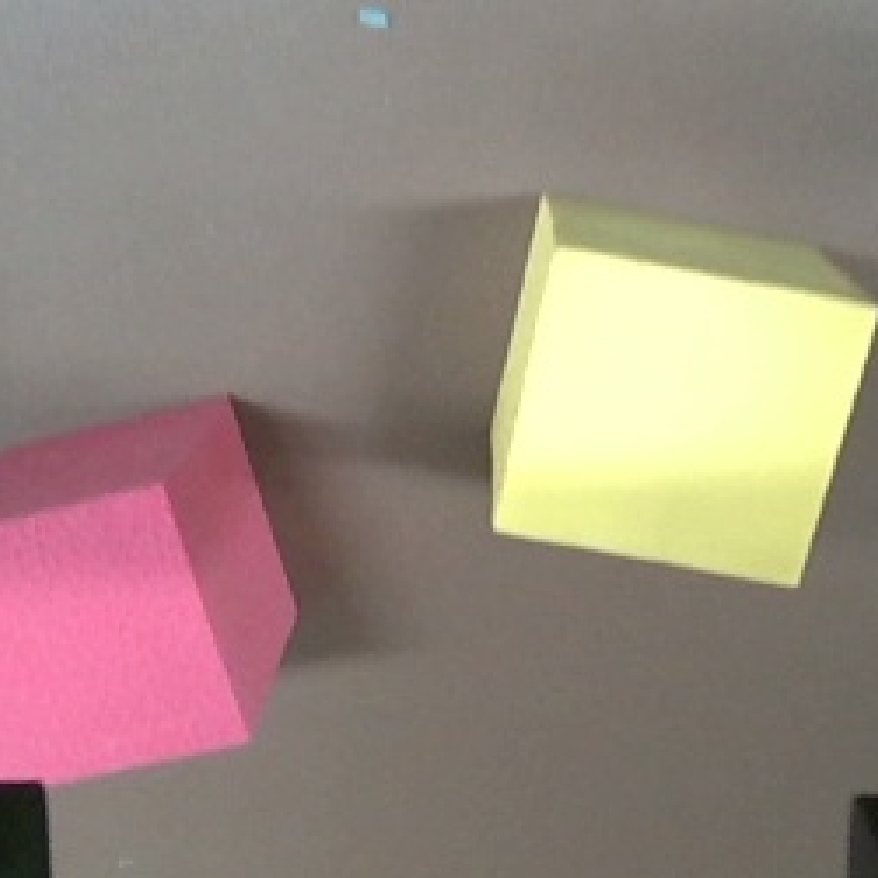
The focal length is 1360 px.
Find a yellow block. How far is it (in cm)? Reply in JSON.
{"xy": [683, 355], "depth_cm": 26.0}
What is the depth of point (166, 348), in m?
0.320
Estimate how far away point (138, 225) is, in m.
0.311
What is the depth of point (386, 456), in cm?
32.8
